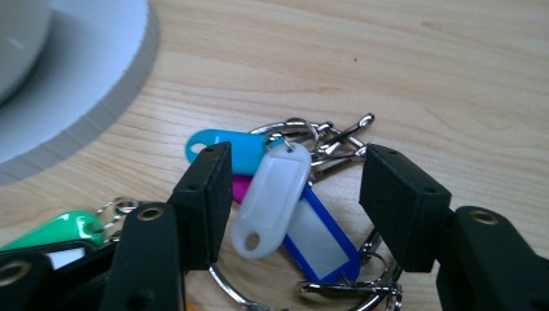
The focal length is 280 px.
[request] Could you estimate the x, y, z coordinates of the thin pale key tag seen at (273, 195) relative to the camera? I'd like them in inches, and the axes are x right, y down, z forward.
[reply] 0.0, 0.6, 4.1
